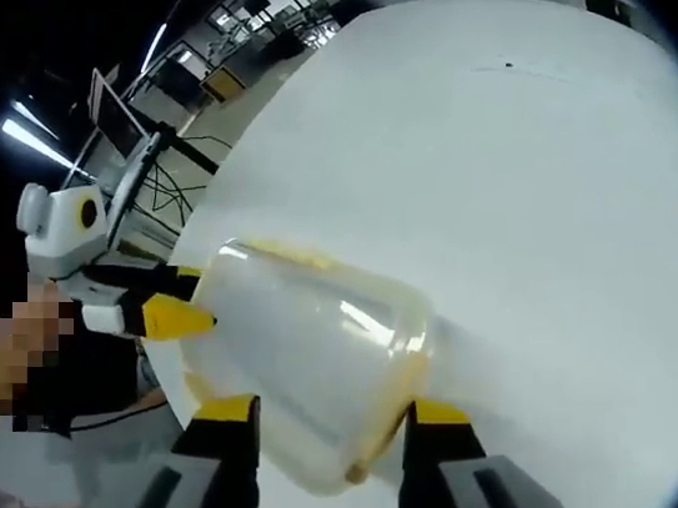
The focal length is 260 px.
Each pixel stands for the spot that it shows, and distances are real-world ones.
Measured point to point, point 400,293 and point 398,141 are one hundred sixty-eight millimetres apart.
Measured in 3D, the distance from point 269,484 to point 520,237 is two hundred eighty-nine millimetres.
From where the picture was taken, point 513,230 is about one hundred sixty-one millimetres away.
The segment joining point 147,390 and point 205,105 has a length of five thousand nine hundred thirty-five millimetres.
